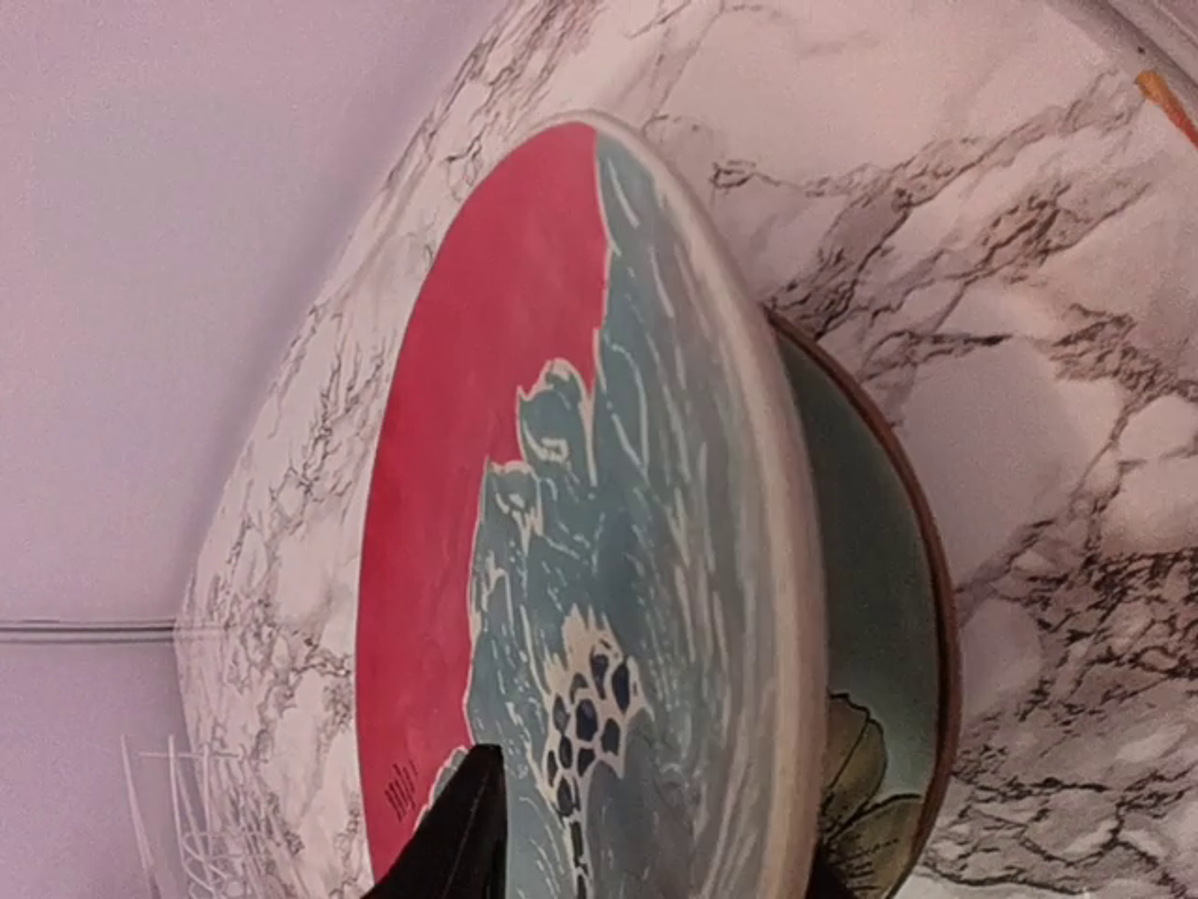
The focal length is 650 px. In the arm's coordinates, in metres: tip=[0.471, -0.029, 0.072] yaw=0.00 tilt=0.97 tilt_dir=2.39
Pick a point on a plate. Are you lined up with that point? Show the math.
Plate: at (891, 622)
Going straight down, the gripper lands at: (788, 694)
Offset right in the picture ≈ 0.038 m
Offset up in the picture ≈ 0.023 m
Picture right, in the arm's axes = (cos(yaw), sin(yaw)) = (cos(0.00), sin(0.00)) = (1.000, 0.000)
Picture up, in the arm's axes = (-sin(yaw), cos(yaw)) = (0.000, 1.000)
Move = offset right · picture right + offset up · picture up = 0.038 · (1.000, 0.000) + 0.023 · (0.000, 1.000) = (0.038, 0.023) m
New position = tip + move = (0.471, -0.029) + (0.038, 0.023) = (0.509, -0.006) m
Length of the move = √(0.038² + 0.023²) = 0.044 m
Lined up (within 0.02 m)? 0.044 ≥ 0.02, so no
